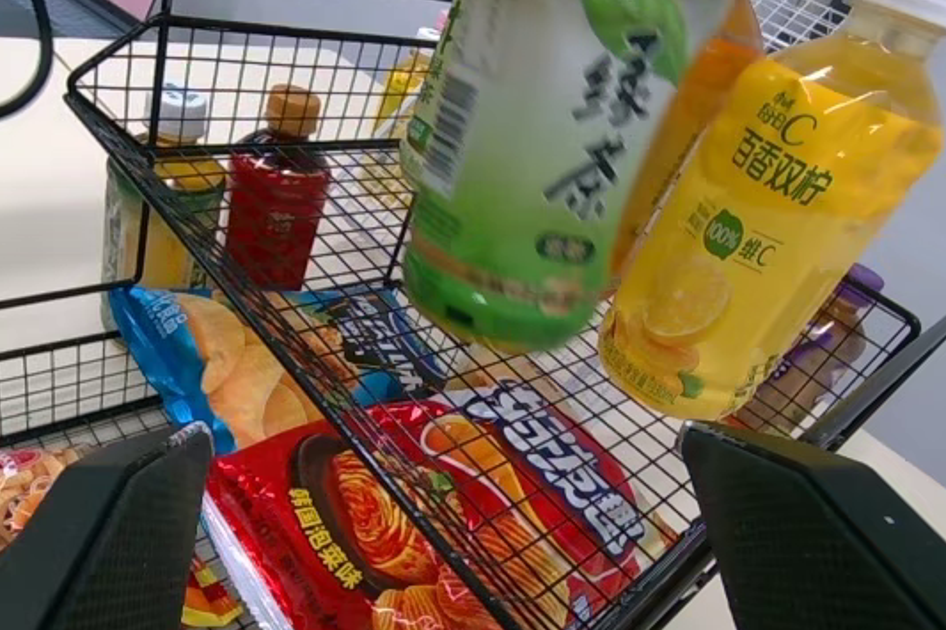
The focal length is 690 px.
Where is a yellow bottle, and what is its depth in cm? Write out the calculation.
Location: (751, 233)
Edges: (700, 140), (856, 261)
Apparent size = √((856 − 700)² + (261 − 140)²) = 197 px
Actual size ≈ 6.0 cm
Distance = focal length × actual size / apparent size = 690 × 6.0 / 197 = 21.0 cm
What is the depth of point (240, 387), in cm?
30.2
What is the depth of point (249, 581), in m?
0.259
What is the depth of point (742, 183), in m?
0.205
